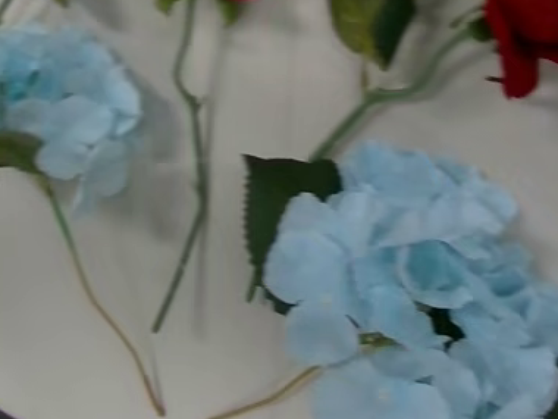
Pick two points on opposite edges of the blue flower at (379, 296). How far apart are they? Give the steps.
Physical span: about 15.4 cm
Edge pixels: (269, 255), (557, 363)
Apparent span = sqrt((557 - 269)^2 + (363 - 255)^2) = 308 px
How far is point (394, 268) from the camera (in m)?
0.257
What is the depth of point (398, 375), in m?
0.255
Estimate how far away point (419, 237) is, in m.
0.257
